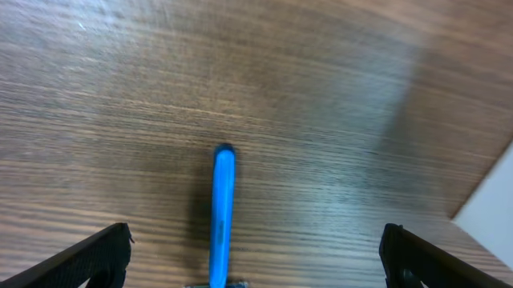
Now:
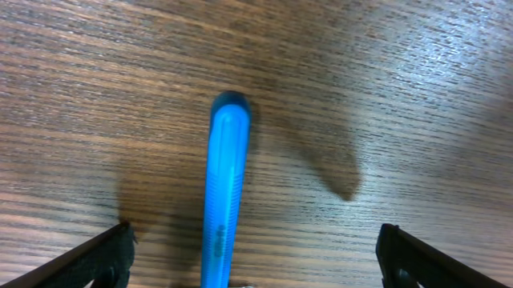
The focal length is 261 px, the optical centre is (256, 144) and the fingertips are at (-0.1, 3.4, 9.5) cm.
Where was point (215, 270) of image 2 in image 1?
[218, 265]
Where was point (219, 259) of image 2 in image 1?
[220, 253]
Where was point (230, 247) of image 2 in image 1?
[228, 242]
